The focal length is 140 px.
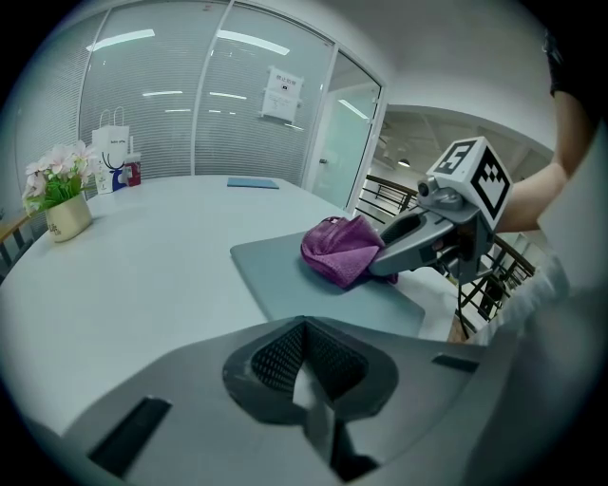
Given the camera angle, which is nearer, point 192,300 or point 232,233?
point 192,300

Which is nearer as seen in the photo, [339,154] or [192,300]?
[192,300]

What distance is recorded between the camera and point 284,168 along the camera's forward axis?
1317 millimetres

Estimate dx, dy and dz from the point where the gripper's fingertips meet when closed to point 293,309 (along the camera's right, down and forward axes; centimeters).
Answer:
(-1.7, 0.5, 1.1)

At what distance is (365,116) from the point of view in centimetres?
145.9

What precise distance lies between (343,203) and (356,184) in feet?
1.106

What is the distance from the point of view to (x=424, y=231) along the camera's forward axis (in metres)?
0.122

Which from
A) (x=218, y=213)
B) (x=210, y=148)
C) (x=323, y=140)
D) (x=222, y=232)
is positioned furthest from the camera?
(x=323, y=140)

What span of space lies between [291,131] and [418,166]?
382.6cm

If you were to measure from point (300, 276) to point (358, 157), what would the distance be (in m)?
2.129

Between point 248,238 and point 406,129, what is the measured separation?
4.593m

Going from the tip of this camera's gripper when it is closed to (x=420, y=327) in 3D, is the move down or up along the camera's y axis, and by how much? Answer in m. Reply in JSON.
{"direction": "down", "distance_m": 0.038}

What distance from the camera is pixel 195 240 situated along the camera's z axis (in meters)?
0.186

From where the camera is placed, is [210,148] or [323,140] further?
[323,140]

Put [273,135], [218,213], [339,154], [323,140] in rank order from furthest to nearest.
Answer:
[339,154] → [323,140] → [273,135] → [218,213]

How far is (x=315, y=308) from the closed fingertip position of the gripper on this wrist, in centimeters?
1.8

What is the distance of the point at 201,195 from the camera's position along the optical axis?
365mm

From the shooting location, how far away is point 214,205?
12.20 inches

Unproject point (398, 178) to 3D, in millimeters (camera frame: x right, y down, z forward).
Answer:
(2804, -1928, 3544)

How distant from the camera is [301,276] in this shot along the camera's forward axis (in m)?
0.160

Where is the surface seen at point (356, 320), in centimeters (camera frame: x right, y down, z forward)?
(5.0, 7.1, 12.1)

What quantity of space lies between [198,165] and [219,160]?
0.183 metres

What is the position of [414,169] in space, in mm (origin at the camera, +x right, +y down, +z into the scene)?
(3116, -2099, 3136)

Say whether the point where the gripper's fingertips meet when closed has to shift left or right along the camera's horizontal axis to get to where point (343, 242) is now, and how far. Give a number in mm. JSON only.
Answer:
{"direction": "right", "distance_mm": 36}

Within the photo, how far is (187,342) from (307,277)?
0.424ft

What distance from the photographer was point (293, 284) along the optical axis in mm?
147

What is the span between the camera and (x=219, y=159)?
3.242 feet
